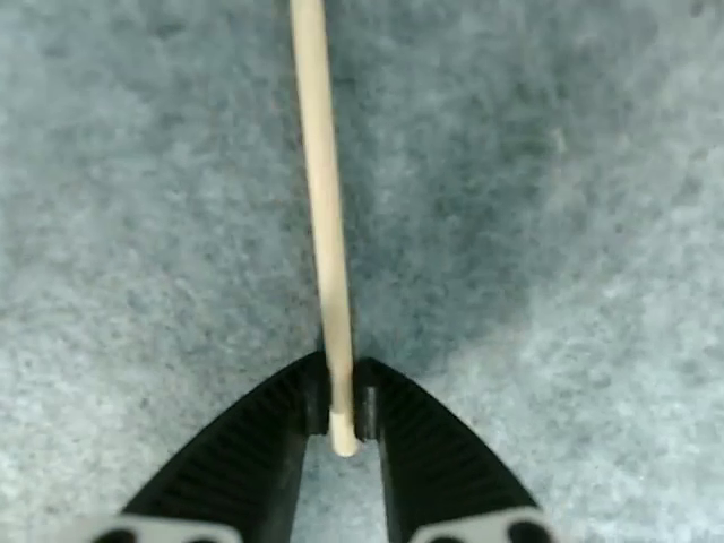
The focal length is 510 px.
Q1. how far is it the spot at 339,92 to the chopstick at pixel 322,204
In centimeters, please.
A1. 2.3cm

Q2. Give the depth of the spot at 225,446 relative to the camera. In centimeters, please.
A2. 9.3cm

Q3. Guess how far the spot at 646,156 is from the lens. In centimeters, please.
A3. 10.9cm

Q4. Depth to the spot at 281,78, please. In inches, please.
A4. 4.0in

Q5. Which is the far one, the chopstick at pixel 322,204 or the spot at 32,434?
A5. the spot at 32,434

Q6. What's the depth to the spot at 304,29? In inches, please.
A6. 3.8in

